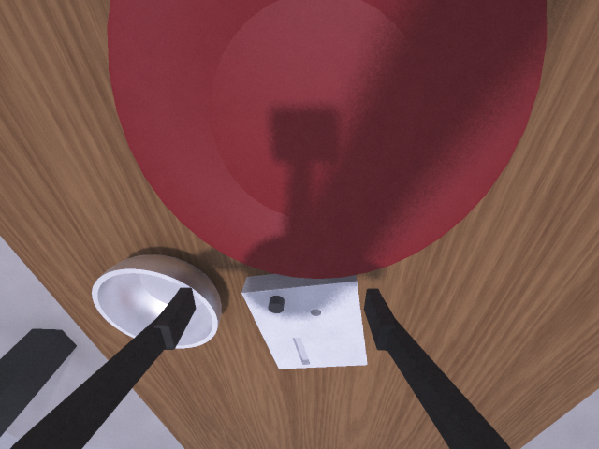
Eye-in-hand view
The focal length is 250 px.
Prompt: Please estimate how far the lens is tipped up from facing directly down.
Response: about 34°

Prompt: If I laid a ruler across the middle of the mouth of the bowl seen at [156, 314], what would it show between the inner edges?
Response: about 96 mm

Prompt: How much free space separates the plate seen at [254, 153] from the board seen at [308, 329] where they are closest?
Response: about 5 mm

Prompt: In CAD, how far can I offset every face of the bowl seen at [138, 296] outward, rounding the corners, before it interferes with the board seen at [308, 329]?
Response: about 20 mm

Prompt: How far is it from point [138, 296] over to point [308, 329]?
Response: about 169 mm

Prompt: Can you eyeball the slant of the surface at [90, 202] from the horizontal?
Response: about 0°

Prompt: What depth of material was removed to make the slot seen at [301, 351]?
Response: about 5 mm

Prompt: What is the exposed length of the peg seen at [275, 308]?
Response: about 8 mm

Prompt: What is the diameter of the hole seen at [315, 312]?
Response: about 10 mm

